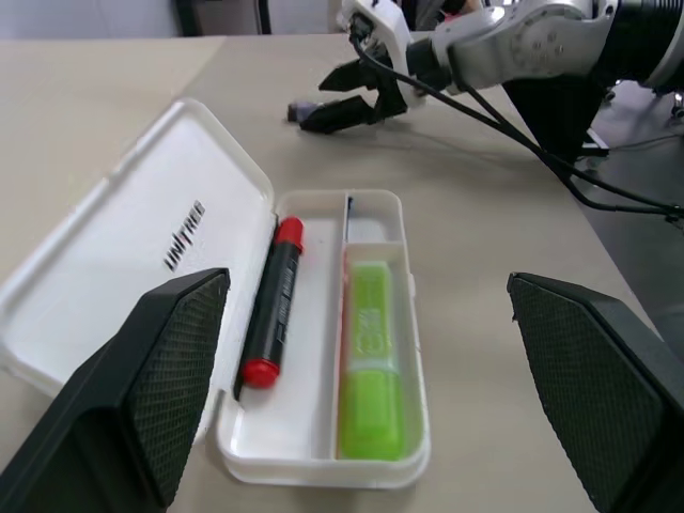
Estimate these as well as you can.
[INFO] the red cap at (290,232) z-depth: 266 mm
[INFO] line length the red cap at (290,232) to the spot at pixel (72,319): 142 mm
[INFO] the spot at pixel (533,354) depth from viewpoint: 91 mm
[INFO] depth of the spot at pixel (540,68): 333 mm
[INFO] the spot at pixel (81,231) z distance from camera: 159 mm
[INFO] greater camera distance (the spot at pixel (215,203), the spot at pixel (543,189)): The spot at pixel (543,189)
